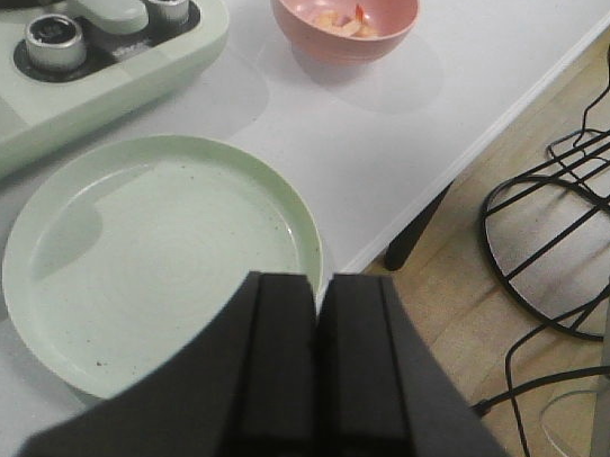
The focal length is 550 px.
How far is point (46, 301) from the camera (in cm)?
32.1
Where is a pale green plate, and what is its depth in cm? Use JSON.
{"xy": [137, 240], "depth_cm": 35.8}
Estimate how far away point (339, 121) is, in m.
0.470
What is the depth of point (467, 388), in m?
1.180
